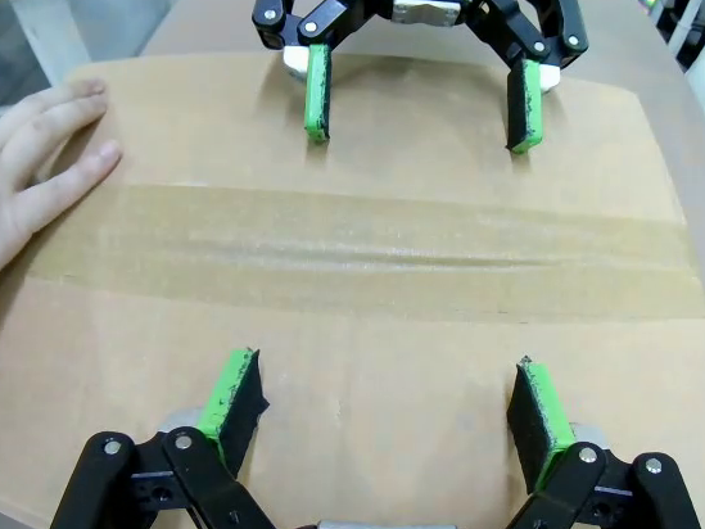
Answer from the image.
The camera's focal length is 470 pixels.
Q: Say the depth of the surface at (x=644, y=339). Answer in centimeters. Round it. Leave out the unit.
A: 16
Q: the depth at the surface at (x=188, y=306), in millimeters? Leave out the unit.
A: 176
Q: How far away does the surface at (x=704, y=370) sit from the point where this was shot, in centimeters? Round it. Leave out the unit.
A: 16
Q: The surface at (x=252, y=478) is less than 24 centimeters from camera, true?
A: Yes
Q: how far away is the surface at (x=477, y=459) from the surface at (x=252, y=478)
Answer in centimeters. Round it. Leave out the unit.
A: 7
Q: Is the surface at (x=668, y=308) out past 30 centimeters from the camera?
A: No
